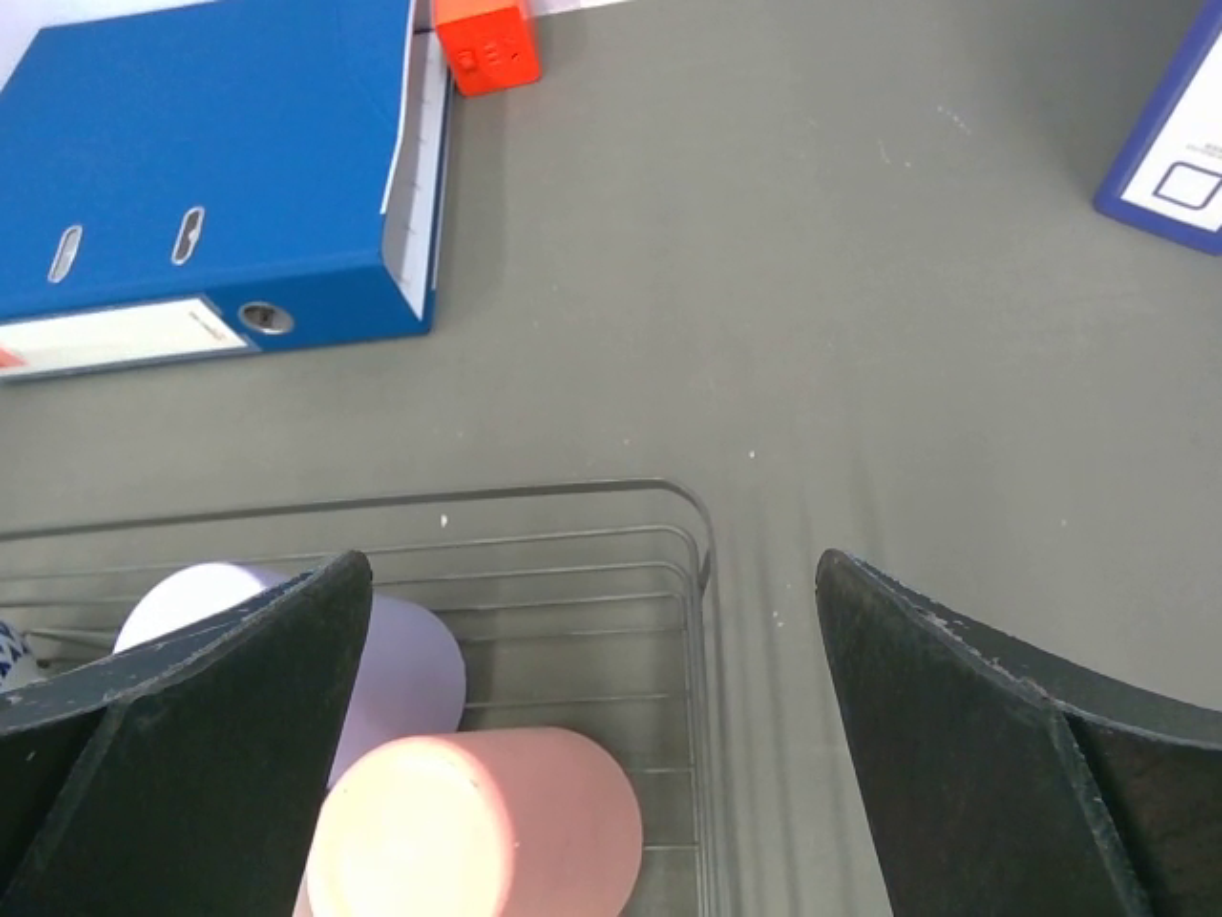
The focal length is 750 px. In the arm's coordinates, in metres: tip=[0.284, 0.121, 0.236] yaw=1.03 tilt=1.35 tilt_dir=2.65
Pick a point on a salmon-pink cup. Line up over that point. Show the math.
Salmon-pink cup: pixel (503, 822)
Where the gripper would land: (692, 722)
Gap right in the image ≈ -0.039 m
Gap up in the image ≈ -0.046 m
Image right, in the arm's axes = (cos(yaw), sin(yaw)) = (cos(1.03), sin(1.03)) = (0.515, 0.857)
Image up, in the arm's axes = (-sin(yaw), cos(yaw)) = (-0.857, 0.515)
Move = gap right · image right + gap up · image up = -0.039 · (0.515, 0.857) + (-0.046) · (-0.857, 0.515) = (0.019, -0.057) m
Goal = tip + move = (0.284, 0.121) + (0.019, -0.057) = (0.303, 0.064) m
Distance to move = √(0.019² + (-0.057)²) = 0.060 m
Lined up to begin with (within 0.02 m)? 0.060 ≥ 0.02, so no
